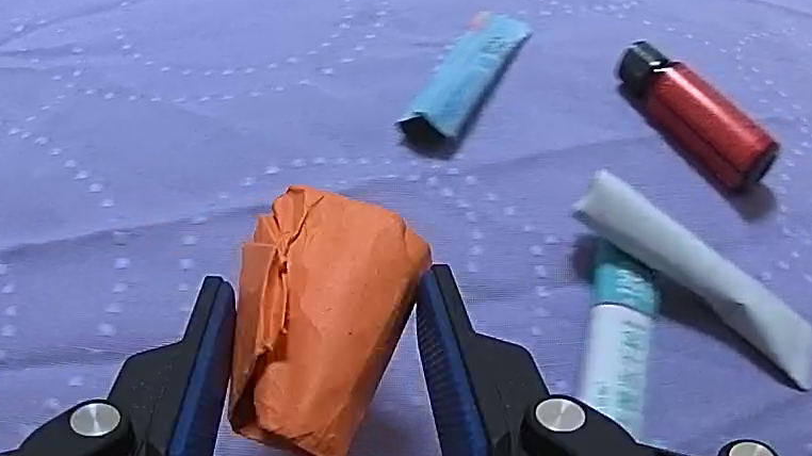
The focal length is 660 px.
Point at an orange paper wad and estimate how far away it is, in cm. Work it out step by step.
Location: (324, 329)
Edges: (236, 289), (392, 355)
Apparent size = √((392 - 236)² + (355 - 289)²) = 169 px
Real size ≈ 3.0 cm
Distance = focal length · real size / apparent size = 660 · 3.0 / 169 = 11.7 cm
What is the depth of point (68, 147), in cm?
21.1
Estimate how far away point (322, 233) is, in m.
0.123
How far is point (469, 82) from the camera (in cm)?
22.6
